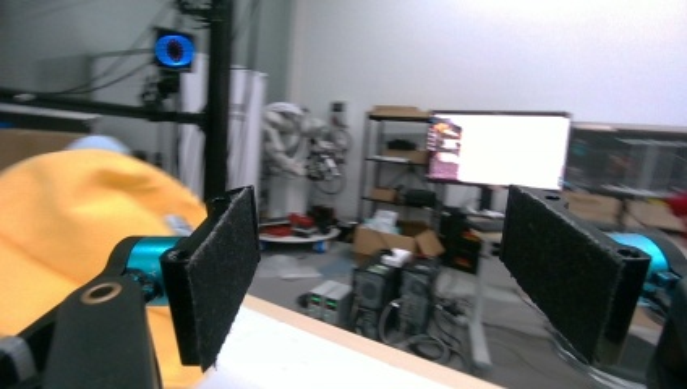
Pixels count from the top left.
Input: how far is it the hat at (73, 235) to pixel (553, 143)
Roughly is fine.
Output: The hat at (73, 235) and pixel (553, 143) are 1.8 meters apart.
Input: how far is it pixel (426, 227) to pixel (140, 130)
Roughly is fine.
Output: Pixel (426, 227) and pixel (140, 130) are 2.2 meters apart.
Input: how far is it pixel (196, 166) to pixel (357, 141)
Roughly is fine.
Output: Pixel (196, 166) and pixel (357, 141) are 2.2 meters apart.
